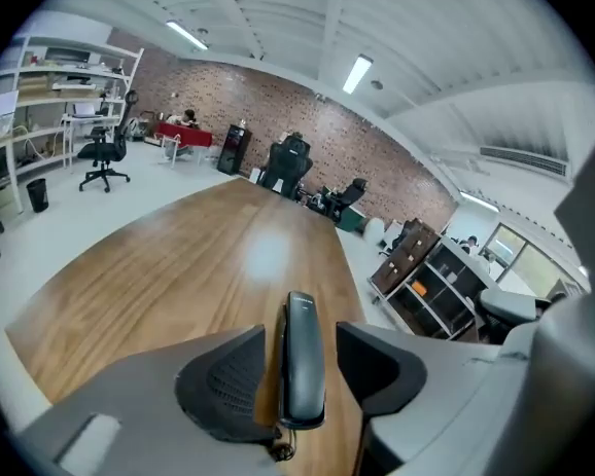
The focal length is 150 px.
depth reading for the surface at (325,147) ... 2.80 m
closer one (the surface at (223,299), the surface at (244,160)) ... The surface at (223,299)
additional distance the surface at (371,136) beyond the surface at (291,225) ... 2.08 m
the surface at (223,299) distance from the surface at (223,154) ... 3.24 m
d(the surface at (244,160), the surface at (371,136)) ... 2.64 m
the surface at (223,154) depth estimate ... 2.63 m
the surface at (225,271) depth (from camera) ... 0.25 m
